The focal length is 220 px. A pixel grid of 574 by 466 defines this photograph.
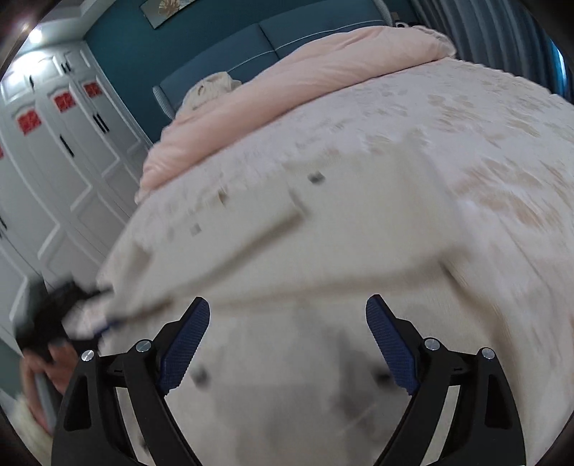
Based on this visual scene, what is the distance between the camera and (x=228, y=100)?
70.8cm

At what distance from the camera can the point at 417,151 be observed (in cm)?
26.6

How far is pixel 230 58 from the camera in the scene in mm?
1117

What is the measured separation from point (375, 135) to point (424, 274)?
0.930ft

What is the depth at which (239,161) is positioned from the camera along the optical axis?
1.789 feet

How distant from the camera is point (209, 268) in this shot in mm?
288

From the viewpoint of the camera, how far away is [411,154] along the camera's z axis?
0.266m

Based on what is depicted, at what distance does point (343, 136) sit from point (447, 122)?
0.210m

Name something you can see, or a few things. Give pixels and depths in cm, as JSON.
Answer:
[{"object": "folded pink duvet", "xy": [305, 82], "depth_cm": 66.5}, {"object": "teal headboard", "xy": [222, 53], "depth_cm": 109.3}]

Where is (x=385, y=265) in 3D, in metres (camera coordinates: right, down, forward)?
(0.087, 0.022, 0.182)

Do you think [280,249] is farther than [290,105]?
No

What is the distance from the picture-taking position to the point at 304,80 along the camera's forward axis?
0.664 m

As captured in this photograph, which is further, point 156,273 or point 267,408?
point 156,273

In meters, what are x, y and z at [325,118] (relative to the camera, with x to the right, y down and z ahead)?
(0.099, -0.312, 0.505)

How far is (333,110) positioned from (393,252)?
50.0 cm

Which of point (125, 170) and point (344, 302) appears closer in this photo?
point (344, 302)

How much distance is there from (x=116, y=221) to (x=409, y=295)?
1673mm

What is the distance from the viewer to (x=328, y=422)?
0.114 m
